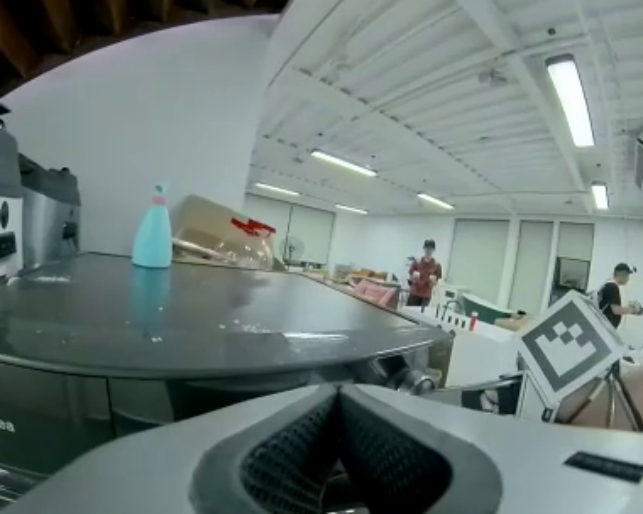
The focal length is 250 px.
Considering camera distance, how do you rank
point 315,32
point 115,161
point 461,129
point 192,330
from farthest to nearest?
point 461,129
point 315,32
point 115,161
point 192,330

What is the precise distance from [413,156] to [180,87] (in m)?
3.422

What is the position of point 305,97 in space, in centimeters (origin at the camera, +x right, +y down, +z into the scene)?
(-18.1, -166.8, 242.5)

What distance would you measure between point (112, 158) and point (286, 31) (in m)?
1.383

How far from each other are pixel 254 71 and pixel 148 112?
0.795 meters

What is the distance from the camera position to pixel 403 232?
514.1cm

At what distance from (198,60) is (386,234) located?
464.8cm

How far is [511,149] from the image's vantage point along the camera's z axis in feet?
8.887

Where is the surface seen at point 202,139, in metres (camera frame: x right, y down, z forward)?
(-0.765, -0.750, 1.485)

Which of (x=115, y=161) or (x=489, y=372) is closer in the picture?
(x=115, y=161)

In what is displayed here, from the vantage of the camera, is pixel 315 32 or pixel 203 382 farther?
pixel 315 32

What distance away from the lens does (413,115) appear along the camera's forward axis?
2.673 meters

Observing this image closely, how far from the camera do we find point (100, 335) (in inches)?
6.46

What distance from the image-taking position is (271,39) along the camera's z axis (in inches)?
60.00

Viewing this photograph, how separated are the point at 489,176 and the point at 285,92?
3.462 m

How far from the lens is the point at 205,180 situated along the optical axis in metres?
1.577

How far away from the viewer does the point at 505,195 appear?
3.945 m

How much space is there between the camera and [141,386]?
0.443 feet

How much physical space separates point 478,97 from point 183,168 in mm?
2608

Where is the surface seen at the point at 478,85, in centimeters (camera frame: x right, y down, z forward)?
(139.1, -156.9, 182.8)

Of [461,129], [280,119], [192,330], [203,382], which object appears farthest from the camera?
[280,119]

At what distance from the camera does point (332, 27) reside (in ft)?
5.234

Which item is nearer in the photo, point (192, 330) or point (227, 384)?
point (227, 384)
